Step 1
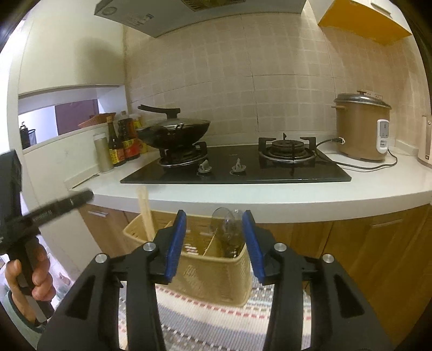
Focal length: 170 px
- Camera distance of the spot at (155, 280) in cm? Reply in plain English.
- Measured from the camera, the spot at (155, 280) is 6.6 centimeters away.
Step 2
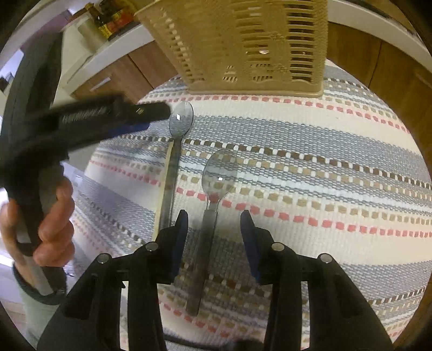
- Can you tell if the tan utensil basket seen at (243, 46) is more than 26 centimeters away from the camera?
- Nope.
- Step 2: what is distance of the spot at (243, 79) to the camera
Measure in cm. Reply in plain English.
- The spot at (243, 79) appears at a camera distance of 16.7 centimeters.
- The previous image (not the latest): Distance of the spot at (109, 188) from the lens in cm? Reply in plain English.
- Measured from the camera, the spot at (109, 188) is 50.1 centimeters away.
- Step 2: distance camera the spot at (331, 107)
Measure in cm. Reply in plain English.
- Relative to the camera, the spot at (331, 107) sits at a depth of 14.3 centimeters.
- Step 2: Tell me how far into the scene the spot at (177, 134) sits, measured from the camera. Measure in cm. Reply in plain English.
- From the lens, the spot at (177, 134) is about 19.8 centimeters away.
